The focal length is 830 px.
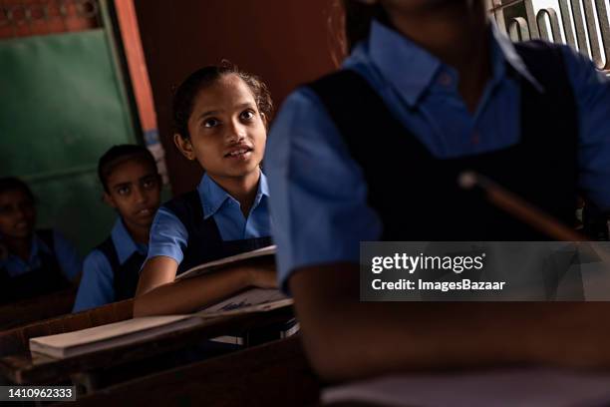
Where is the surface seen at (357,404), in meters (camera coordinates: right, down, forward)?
(0.05, 0.18, 0.75)

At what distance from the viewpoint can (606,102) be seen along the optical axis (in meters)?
1.10

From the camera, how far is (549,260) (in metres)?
1.06

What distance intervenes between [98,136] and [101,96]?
10.6 inches

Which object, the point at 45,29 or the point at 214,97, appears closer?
the point at 214,97

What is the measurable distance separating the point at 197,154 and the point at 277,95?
1610 millimetres

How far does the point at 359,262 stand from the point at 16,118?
4.92 m

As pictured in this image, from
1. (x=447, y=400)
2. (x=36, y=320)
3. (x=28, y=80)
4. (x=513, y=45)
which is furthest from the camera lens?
(x=28, y=80)

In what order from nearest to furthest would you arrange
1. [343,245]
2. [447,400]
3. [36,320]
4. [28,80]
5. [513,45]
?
[447,400] → [343,245] → [513,45] → [36,320] → [28,80]

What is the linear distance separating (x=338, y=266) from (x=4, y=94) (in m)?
4.94

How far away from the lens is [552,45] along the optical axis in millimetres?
1139

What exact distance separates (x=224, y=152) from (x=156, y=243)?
1.09 feet

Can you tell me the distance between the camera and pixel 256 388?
1569mm

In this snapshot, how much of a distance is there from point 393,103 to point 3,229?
4.28 meters

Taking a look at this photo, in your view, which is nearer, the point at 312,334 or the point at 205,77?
the point at 312,334

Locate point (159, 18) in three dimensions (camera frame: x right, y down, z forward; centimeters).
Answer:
(-85, -108, 482)

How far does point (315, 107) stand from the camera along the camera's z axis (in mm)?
960

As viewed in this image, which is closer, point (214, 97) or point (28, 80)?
point (214, 97)

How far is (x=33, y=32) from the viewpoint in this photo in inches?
212

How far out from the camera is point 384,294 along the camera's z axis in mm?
964

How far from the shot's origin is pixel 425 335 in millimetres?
819

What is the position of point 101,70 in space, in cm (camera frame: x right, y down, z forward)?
(-137, -89, 553)

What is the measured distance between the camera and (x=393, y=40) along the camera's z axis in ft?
3.36
